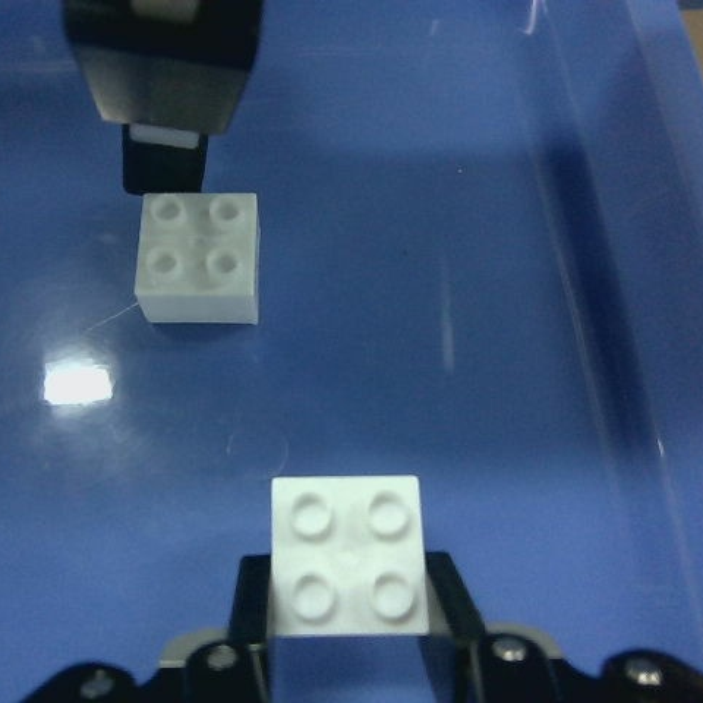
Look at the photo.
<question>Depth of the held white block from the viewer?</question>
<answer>Somewhere near 139 mm.</answer>
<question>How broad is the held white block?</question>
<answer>I'd say 31 mm.</answer>
